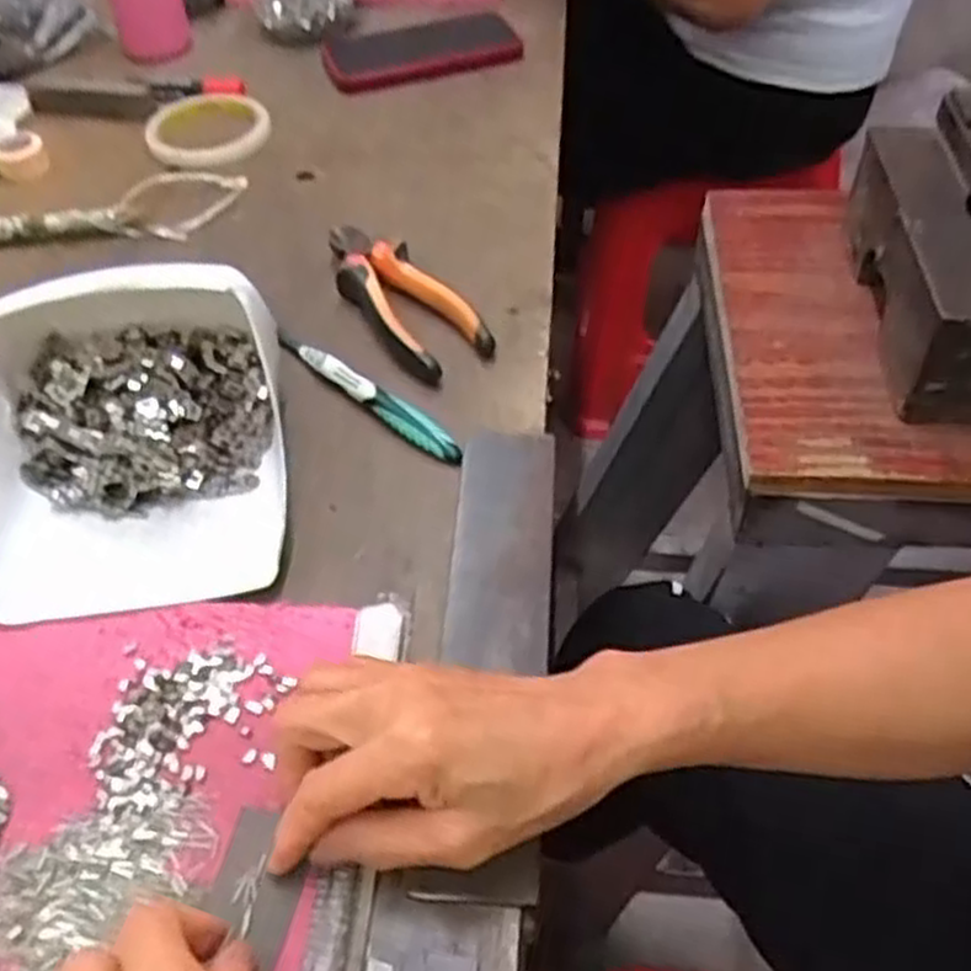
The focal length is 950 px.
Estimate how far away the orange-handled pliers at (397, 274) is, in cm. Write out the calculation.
Opposite edges: (350, 226), (485, 361)
Real size across the line of sight: about 12.0 cm
Size in pixels = sqrt((485 - 350)^2 + (361 - 226)^2) = 191 px
Depth = focal length * real size / size in pixels = 950 * 12.0 / 191 = 59.7 cm
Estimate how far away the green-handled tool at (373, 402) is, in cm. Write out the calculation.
Opposite edges: (282, 333), (460, 465)
Real size across the line of sight: about 12.8 cm
Size in pixels = sqrt((460 - 282)^2 + (465 - 333)^2) = 222 px
Depth = focal length * real size / size in pixels = 950 * 12.8 / 222 = 54.8 cm
